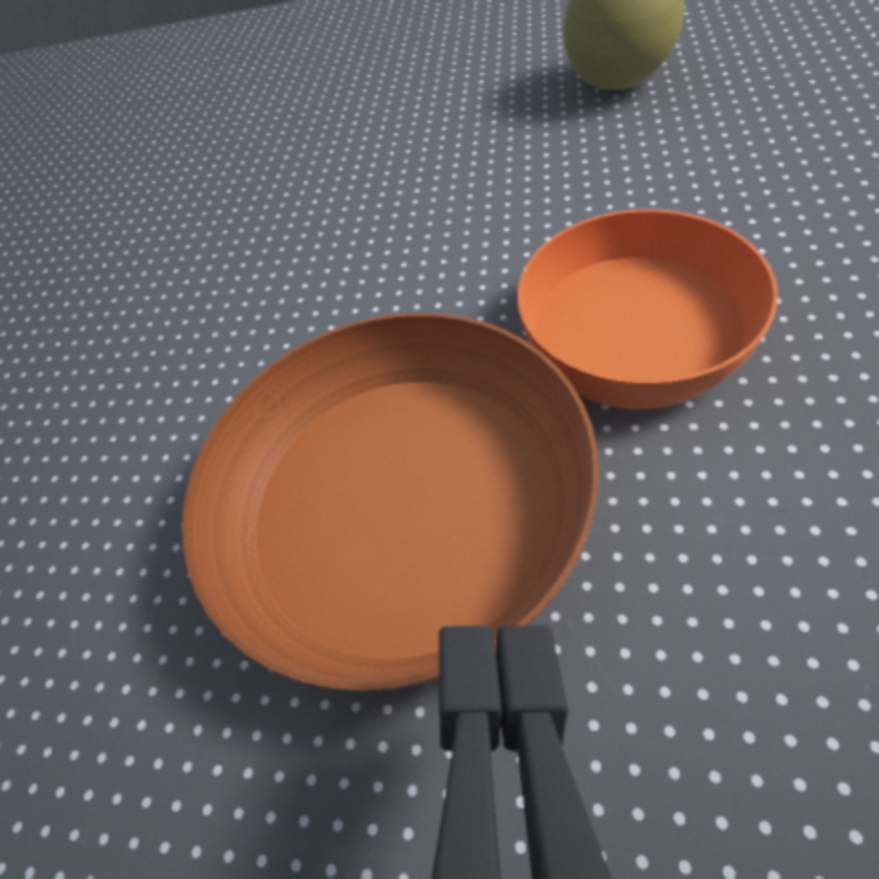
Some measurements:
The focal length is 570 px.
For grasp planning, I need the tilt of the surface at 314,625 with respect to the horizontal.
1°
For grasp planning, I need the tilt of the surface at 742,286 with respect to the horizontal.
72°
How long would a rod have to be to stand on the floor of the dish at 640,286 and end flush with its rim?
18 mm
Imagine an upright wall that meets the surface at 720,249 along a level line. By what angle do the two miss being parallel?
11°
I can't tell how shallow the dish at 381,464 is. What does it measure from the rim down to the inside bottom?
24 mm
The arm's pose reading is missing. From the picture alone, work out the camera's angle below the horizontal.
55°
